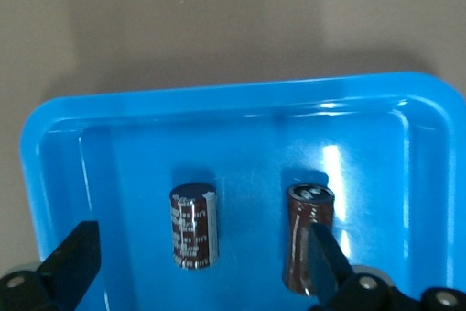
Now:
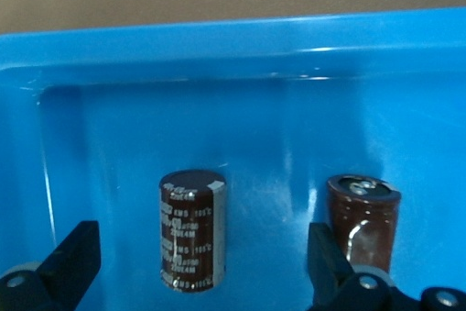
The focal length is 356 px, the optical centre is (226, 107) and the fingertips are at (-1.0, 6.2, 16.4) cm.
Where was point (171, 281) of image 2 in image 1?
[180, 262]
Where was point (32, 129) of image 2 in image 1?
[77, 157]
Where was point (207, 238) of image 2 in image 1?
[204, 232]
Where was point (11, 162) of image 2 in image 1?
[64, 181]
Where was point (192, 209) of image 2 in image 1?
[192, 212]
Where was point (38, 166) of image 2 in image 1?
[82, 182]
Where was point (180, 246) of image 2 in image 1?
[185, 237]
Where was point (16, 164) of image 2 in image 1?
[67, 182]
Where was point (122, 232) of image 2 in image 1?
[144, 228]
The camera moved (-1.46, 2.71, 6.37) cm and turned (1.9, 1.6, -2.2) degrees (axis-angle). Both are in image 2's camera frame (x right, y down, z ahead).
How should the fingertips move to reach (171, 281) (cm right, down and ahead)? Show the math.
In image 1: (180, 262)
Lens distortion: small
With the camera's turn undone = (180, 262) rotated by (-1.9, -1.6, 2.2) degrees = (163, 275)
Disparity in x = 163 - 171 = -8 px, too small to triangulate
Depth ≈ 15.5 cm
Right of the camera = (x - centre x) * depth / focal length = (171 - 226) * 15.5 / 356 = -2.4 cm
Down from the camera = (y - centre y) * depth / focal length = (281 - 107) * 15.5 / 356 = 7.6 cm
From the fingertips = (right, down, depth) - fingertips = (-2.4, 7.6, 15.5) - (-1.0, 6.2, 16.4) = (-1.4, 1.4, -0.9) cm
Between the fingers? maybe
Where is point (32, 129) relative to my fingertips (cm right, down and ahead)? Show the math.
In image 1: (77, 157)
Lens distortion: small
With the camera's turn undone = (77, 157) rotated by (-1.9, -1.6, 2.2) degrees = (62, 164)
Disparity in y = 164 - 129 = 35 px
Pixels from centre = 164 - 107 = 57 px
Depth = (focal length * move down - pixels from centre * move ahead) / disparity = (356 * 2.71 - 57 * 6.37) / 35 = (964.76 - 363.09) / 35 = 601.67 / 35 = 17.2 cm
Right of the camera = (x - centre x) * depth / focal length = (32 - 226) * 17.2 / 356 = -9.4 cm
Down from the camera = (y - centre y) * depth / focal length = (129 - 107) * 17.2 / 356 = 1.1 cm
From the fingertips = (right, down, depth) - fingertips = (-9.4, 1.1, 17.2) - (-1.0, 6.2, 16.4) = (-8.4, -5.1, 0.8) cm
Between the fingers? no
